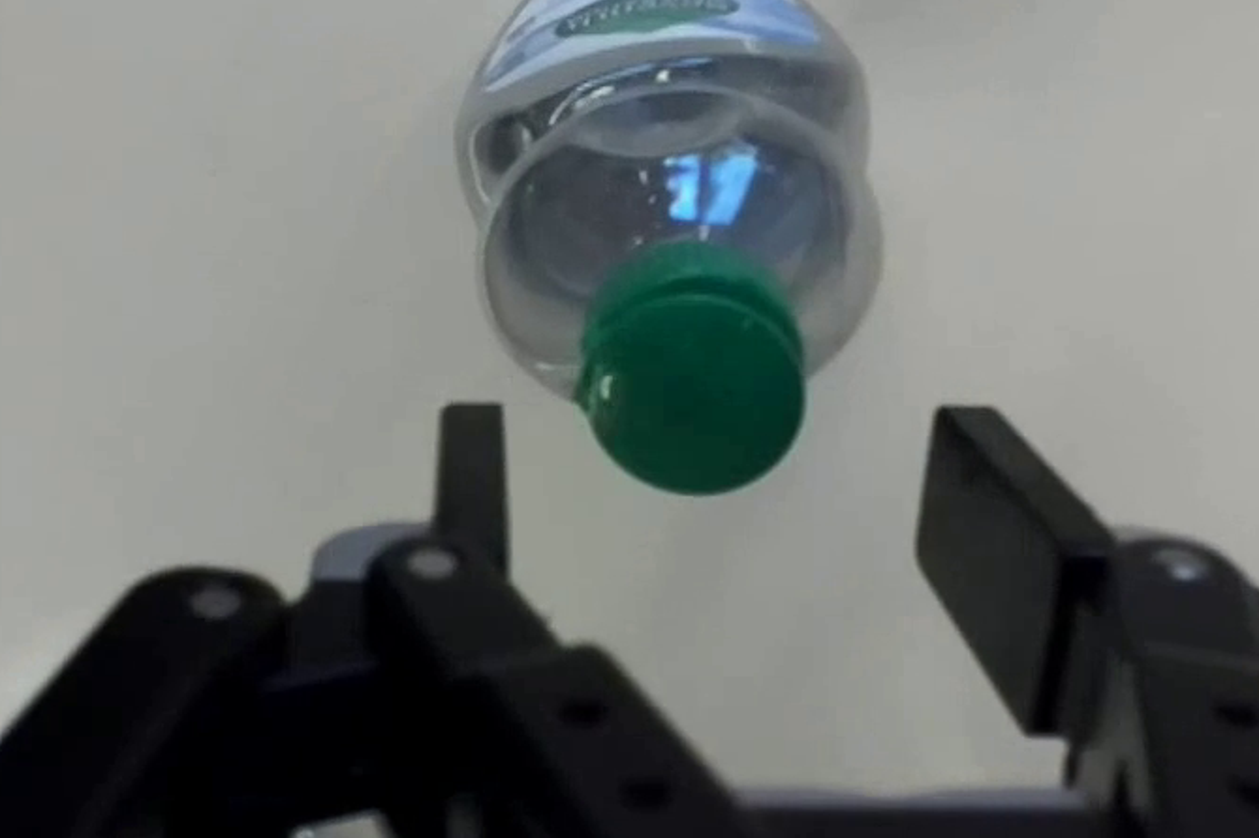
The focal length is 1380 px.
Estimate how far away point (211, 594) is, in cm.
11.5
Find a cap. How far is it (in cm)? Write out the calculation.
Location: (696, 389)
Endpoints: (579, 368), (803, 368)
Apparent span = 803 - 579 = 224 px
Physical span ≈ 2.8 cm
Distance from the camera = focal length * physical span / apparent span = 1380 * 2.8 / 224 = 17.2 cm
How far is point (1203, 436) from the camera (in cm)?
43.2
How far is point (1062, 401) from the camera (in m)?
0.431
